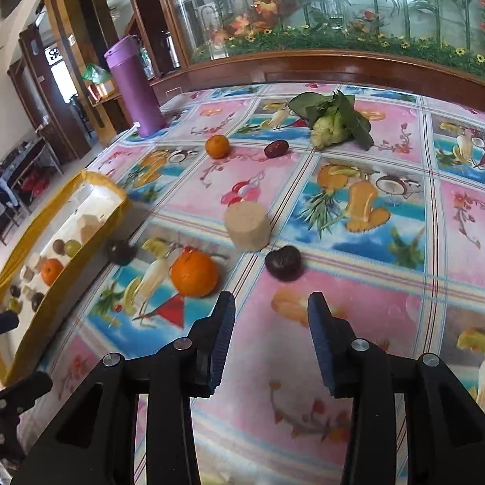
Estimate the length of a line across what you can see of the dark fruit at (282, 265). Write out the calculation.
True size ≈ 2.5 cm
Edges: (268, 271), (301, 258)
Apparent size = √((301 - 268)² + (271 - 258)²) = 35 px
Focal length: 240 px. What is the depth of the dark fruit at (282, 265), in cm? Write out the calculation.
Depth = focal length × true size / apparent size = 240 × 2.5 / 35 = 17.1 cm
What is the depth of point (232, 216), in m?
0.187
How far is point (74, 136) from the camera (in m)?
2.558
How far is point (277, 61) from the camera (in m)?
0.944
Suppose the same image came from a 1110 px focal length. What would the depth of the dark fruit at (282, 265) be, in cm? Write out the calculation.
Depth = focal length × true size / apparent size = 1110 × 2.5 / 35 = 79.3 cm
